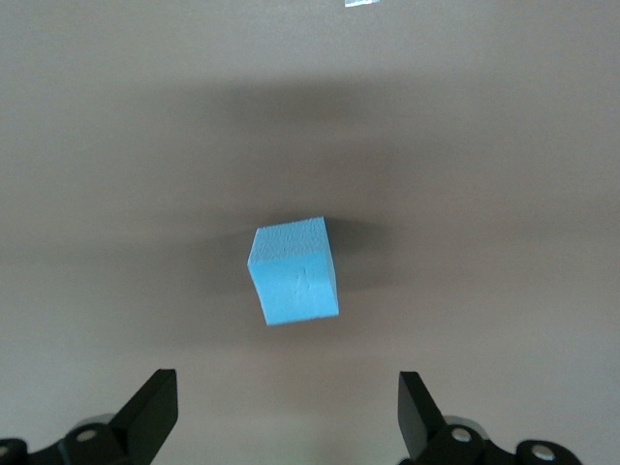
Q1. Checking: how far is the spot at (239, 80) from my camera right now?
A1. 10.9 in

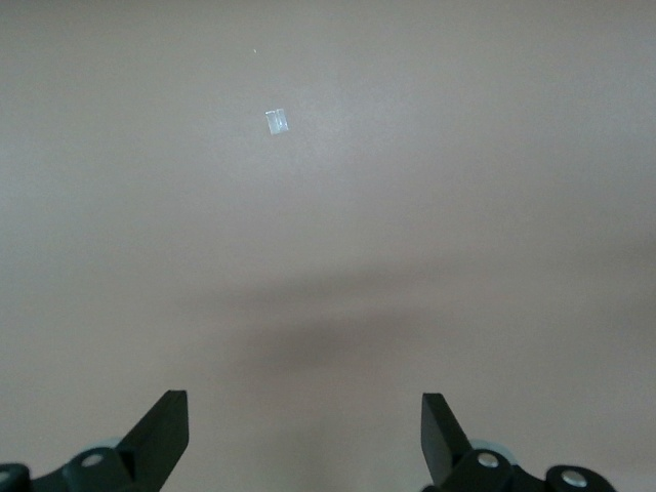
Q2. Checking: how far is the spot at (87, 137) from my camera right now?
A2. 21.0 in

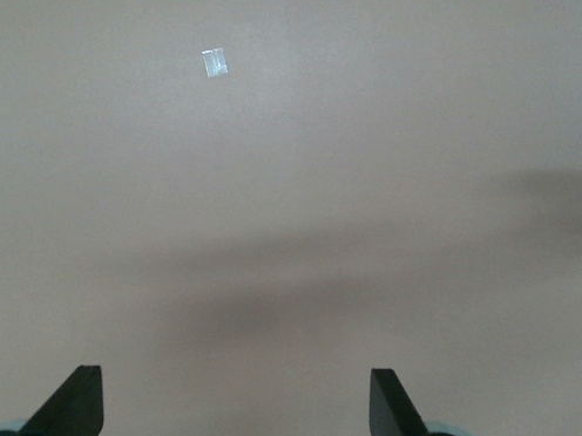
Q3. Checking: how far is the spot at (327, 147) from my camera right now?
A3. 21.9 in

